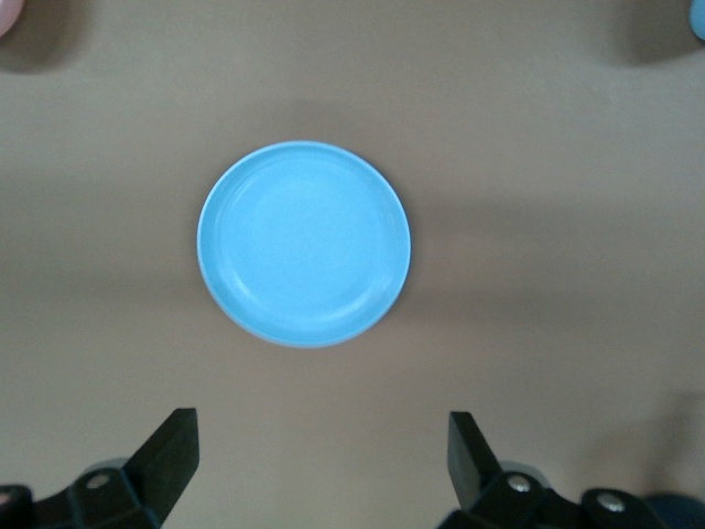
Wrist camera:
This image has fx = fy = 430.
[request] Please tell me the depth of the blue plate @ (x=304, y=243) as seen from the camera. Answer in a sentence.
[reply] The distance from the camera to the blue plate @ (x=304, y=243) comes out to 0.418 metres.
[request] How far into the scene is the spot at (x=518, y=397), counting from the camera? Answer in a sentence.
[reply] The spot at (x=518, y=397) appears at a camera distance of 0.478 metres.
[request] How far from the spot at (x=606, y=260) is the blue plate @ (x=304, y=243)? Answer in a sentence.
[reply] The blue plate @ (x=304, y=243) and the spot at (x=606, y=260) sit about 0.305 metres from each other.
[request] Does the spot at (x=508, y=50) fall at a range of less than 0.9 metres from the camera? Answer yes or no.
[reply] Yes
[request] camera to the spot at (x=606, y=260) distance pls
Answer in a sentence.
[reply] From where the picture was taken, the spot at (x=606, y=260) is about 0.430 metres away.
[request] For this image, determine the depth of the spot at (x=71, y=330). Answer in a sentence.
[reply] From the viewpoint of this photo, the spot at (x=71, y=330) is 0.445 metres away.
